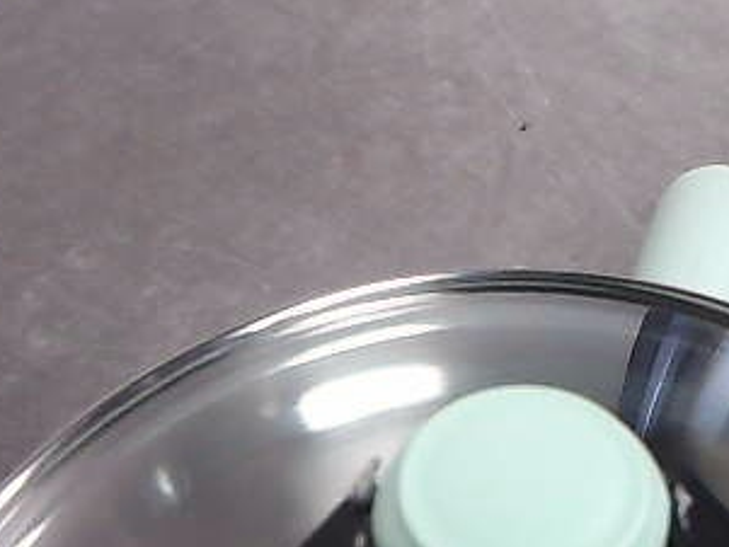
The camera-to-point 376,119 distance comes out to 501 millimetres.
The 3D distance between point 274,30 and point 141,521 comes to 438 millimetres.
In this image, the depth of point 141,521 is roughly 160 millimetres.
